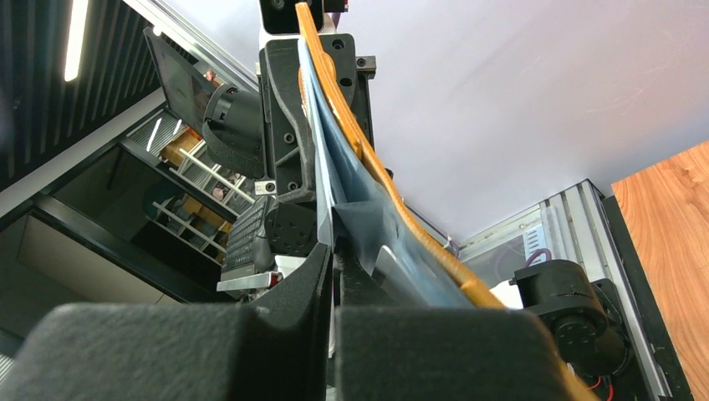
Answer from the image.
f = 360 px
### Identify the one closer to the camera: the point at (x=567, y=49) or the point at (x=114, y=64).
The point at (x=567, y=49)

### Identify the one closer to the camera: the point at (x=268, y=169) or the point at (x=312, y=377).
The point at (x=312, y=377)

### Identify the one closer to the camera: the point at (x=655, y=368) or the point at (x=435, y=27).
The point at (x=655, y=368)

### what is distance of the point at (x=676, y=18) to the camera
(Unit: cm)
Approx. 44.6 cm

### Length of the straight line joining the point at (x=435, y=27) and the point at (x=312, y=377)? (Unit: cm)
Approx. 56.1 cm

